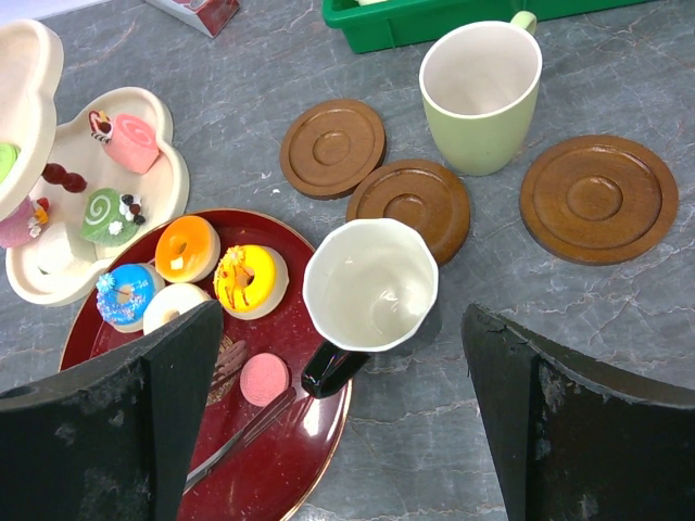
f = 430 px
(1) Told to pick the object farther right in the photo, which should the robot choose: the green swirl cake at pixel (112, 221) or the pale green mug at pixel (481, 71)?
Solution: the pale green mug
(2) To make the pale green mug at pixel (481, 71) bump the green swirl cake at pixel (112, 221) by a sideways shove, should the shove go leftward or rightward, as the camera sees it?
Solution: leftward
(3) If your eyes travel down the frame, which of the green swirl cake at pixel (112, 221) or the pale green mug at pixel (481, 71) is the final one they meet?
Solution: the green swirl cake
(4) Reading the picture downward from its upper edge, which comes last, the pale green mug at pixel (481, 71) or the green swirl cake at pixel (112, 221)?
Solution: the green swirl cake
